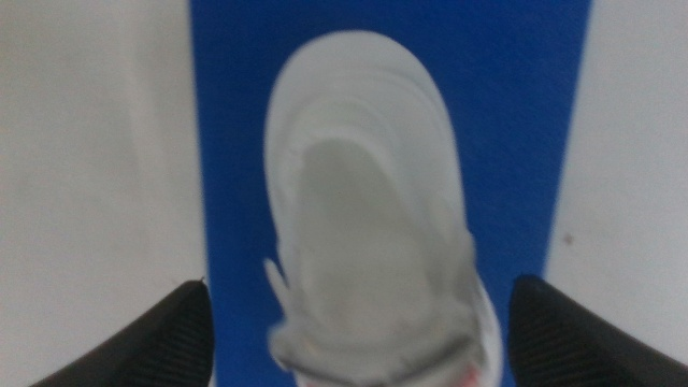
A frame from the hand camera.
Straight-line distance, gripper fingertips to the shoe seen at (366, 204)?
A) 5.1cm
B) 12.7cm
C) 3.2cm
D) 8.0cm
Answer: C) 3.2cm
